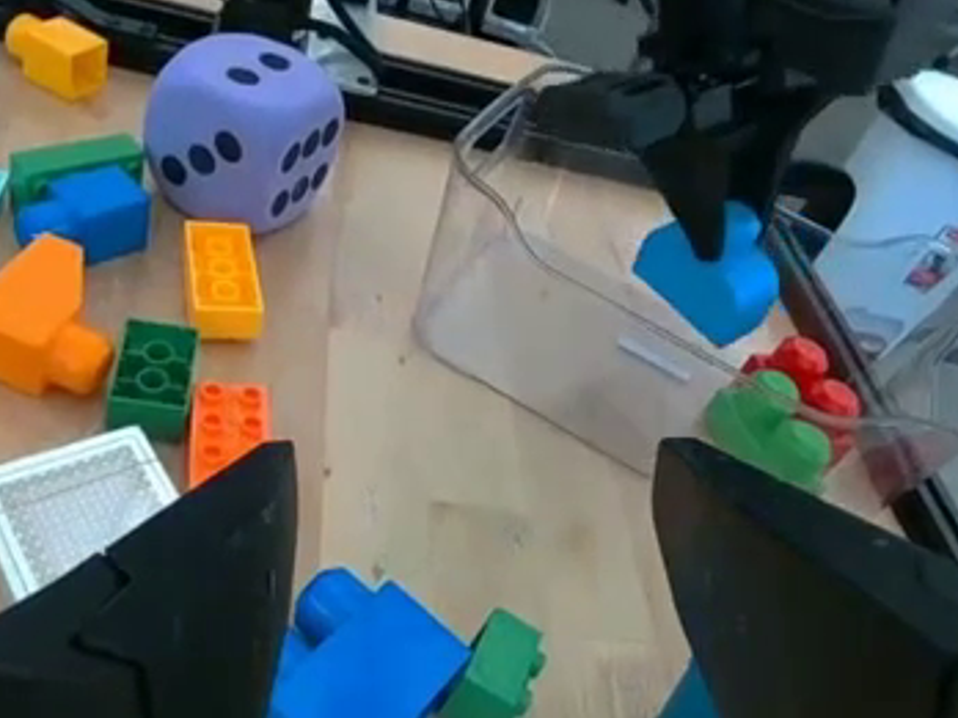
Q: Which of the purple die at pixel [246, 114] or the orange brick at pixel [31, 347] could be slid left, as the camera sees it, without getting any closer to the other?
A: the orange brick
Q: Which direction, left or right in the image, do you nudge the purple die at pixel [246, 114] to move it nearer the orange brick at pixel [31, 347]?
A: left
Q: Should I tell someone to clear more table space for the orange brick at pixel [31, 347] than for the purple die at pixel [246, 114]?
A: no
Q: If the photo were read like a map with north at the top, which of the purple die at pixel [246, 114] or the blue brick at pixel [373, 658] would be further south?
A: the blue brick
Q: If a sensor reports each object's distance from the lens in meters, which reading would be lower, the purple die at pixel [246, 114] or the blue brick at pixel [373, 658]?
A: the blue brick
